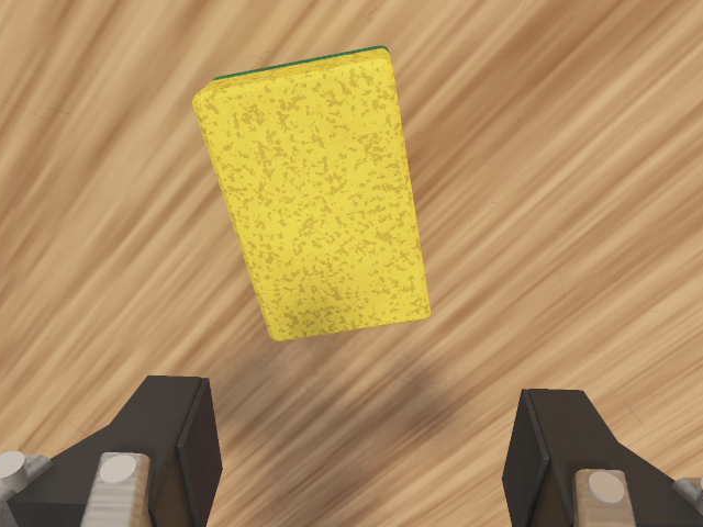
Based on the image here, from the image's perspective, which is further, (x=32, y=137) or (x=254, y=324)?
(x=254, y=324)

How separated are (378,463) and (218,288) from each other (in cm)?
13.4

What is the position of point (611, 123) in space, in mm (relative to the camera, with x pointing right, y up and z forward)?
(99, 53, 212)

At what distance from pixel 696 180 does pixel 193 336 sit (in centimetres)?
22.7

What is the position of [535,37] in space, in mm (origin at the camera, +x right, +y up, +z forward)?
(65, 80, 198)

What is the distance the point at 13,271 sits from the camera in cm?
25.1

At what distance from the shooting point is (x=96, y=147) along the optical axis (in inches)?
8.73

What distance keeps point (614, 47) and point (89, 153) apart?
200 millimetres

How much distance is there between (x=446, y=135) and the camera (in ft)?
0.709

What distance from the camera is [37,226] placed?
23.9 centimetres

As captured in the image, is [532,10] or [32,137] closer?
[532,10]

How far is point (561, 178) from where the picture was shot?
0.224 metres

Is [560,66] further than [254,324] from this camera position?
No

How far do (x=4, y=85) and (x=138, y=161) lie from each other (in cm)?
5.2

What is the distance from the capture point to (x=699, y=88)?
0.205 metres

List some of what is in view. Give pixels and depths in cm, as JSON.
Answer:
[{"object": "sponge", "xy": [319, 191], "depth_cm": 19.7}]

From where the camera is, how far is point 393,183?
195 millimetres

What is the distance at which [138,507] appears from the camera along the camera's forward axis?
0.237 ft
